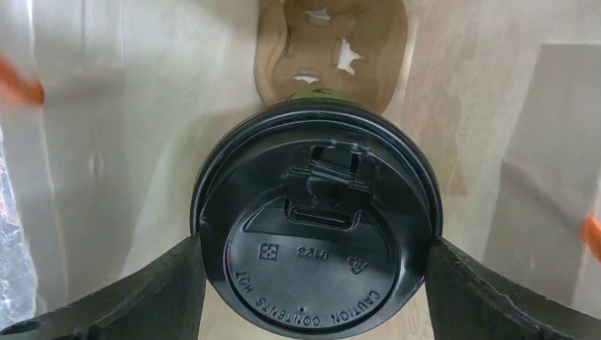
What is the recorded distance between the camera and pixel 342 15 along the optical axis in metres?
0.263

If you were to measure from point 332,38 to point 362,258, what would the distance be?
0.165m

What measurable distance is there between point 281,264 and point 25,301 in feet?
0.817

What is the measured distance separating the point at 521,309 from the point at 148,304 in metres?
0.077

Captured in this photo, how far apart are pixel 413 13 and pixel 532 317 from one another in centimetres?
22.1

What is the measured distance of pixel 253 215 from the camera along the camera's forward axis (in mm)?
138

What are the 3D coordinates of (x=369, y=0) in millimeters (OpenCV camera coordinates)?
(40, -98, 256)

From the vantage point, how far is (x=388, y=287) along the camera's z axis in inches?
5.63

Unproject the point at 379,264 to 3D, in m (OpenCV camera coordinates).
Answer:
(0.026, 0.031, 0.141)

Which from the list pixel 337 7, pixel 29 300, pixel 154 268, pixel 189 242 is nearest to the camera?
pixel 154 268

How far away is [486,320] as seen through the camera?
8.8cm

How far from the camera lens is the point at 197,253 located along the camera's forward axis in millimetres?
132

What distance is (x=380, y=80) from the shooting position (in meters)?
0.267

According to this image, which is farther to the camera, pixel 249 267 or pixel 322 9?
pixel 322 9

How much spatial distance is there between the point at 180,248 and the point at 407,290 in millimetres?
75

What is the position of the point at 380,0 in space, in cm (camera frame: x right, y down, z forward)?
(4.6, -9.7, 25.5)

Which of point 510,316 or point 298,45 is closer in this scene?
point 510,316

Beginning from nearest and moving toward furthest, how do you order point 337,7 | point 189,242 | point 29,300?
1. point 189,242
2. point 337,7
3. point 29,300

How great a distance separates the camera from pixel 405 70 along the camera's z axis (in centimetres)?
26.7

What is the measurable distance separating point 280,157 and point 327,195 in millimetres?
19

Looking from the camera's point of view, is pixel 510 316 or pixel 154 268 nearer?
pixel 510 316

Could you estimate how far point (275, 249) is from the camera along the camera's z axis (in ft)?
0.466

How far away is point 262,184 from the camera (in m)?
0.134
